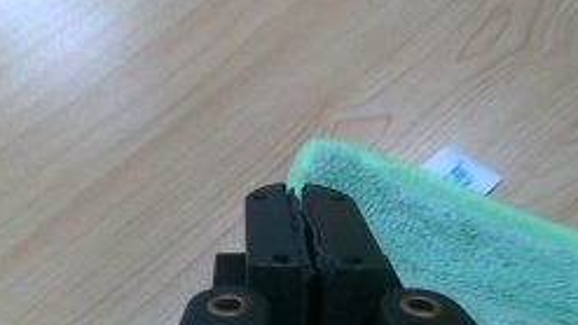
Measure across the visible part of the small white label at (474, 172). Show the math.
Real size ≈ 2.2 cm
Edge pixels: (436, 156), (498, 183)
Apparent size = √((498 - 436)² + (183 - 156)²) = 68 px
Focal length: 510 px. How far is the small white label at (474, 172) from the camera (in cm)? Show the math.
Distance = focal length · real size / apparent size = 510 · 2.2 / 68 = 16.5 cm
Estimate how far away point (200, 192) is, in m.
0.170
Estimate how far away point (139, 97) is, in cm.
18.8
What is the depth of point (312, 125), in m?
0.179
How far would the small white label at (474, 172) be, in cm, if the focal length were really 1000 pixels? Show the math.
Distance = focal length · real size / apparent size = 1000 · 2.2 / 68 = 32.4 cm
